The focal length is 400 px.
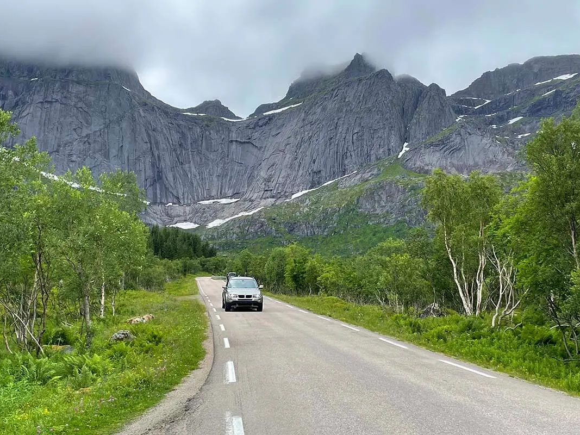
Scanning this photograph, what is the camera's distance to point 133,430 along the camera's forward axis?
5769mm

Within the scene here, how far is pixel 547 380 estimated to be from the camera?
9200mm

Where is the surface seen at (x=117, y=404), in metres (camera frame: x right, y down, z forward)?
(-3.02, 3.28, 7.03)

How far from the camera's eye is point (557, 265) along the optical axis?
41.1 ft

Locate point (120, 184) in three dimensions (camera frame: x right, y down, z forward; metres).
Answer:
(-13.63, -2.68, 32.29)

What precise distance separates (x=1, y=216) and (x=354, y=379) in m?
12.4

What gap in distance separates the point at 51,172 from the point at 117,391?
1262 centimetres

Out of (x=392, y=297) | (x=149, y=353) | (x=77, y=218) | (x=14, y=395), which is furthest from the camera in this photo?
(x=392, y=297)

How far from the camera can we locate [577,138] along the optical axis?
12847mm

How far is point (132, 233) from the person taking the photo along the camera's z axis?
23.8 m

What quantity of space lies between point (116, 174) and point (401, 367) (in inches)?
1387

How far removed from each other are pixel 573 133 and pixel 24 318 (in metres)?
23.1

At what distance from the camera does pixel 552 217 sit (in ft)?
42.2

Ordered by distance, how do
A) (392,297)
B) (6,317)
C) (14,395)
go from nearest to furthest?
(14,395) < (6,317) < (392,297)

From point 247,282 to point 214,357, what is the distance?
16.2 meters

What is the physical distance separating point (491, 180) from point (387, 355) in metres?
15.9

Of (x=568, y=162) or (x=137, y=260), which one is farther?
(x=137, y=260)

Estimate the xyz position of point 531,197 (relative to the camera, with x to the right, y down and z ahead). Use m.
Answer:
(8.12, -0.68, 13.62)

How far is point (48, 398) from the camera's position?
329 inches

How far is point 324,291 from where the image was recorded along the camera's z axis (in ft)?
195

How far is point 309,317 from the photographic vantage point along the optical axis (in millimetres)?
22087

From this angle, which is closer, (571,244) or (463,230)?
(571,244)

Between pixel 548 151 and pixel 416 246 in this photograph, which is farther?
pixel 416 246
